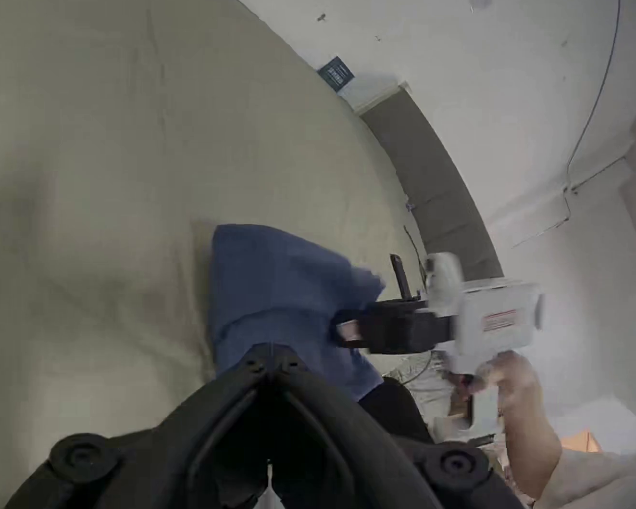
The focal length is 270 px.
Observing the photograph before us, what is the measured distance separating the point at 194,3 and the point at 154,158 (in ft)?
1.533

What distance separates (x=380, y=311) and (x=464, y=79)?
5.856 ft

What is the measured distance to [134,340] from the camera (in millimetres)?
135

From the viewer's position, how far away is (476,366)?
0.775 ft

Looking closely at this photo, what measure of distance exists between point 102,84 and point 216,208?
162 mm

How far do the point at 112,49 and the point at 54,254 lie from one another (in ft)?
0.735

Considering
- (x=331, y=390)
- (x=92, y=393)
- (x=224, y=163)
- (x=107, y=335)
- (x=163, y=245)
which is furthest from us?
(x=224, y=163)

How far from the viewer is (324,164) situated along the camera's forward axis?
54.1cm

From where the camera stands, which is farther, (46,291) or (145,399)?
(145,399)

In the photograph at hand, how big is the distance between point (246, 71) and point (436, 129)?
1748 mm

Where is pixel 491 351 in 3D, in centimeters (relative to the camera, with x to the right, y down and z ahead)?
(17.5, 9.8, 23.1)

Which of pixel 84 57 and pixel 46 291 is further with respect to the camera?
pixel 84 57

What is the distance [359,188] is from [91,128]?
62.4cm

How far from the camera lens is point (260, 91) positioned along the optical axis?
422 mm

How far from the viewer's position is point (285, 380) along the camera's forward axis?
82 mm

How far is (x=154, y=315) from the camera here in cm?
15.3

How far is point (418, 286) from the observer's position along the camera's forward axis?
88.5cm

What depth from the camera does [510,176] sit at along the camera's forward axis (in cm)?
256.5

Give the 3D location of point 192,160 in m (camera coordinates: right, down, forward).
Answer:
(-0.118, -0.088, 0.228)

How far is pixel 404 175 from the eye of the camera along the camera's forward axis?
1.189 metres

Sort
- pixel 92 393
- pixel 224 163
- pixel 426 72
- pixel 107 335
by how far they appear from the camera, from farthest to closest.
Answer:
pixel 426 72, pixel 224 163, pixel 107 335, pixel 92 393

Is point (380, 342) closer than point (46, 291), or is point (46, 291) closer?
point (46, 291)

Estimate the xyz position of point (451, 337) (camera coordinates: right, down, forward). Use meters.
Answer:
(0.129, 0.080, 0.239)
